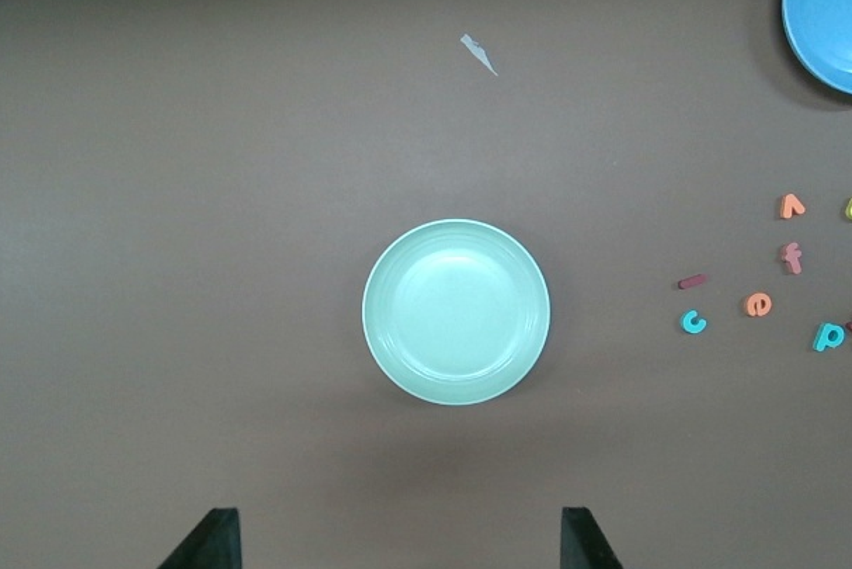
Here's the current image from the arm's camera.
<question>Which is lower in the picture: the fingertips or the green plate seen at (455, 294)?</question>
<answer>The fingertips.</answer>
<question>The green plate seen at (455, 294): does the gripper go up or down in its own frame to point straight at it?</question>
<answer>Up.</answer>
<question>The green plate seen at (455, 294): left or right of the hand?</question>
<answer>Right.</answer>
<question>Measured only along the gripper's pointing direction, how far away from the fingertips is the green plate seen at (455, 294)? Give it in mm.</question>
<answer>Approx. 431 millimetres.</answer>
